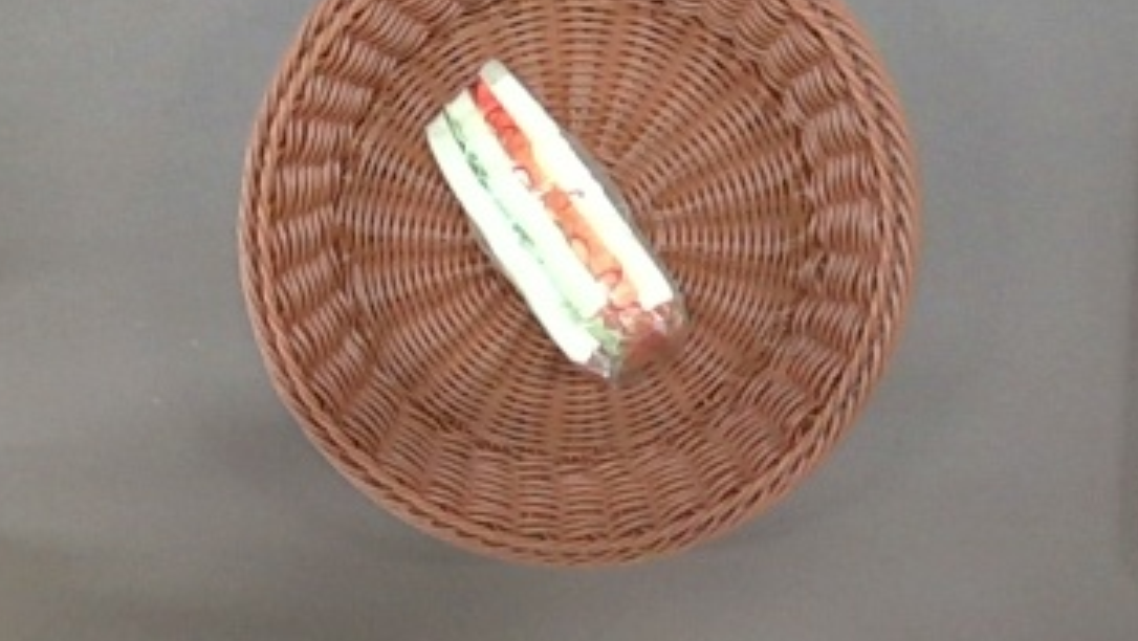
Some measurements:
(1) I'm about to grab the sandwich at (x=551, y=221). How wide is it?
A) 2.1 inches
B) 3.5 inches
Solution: A) 2.1 inches
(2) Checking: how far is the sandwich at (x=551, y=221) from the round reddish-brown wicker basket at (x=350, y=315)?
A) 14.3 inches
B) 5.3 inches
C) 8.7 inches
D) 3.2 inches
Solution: B) 5.3 inches
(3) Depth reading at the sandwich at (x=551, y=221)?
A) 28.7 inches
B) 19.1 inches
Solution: B) 19.1 inches
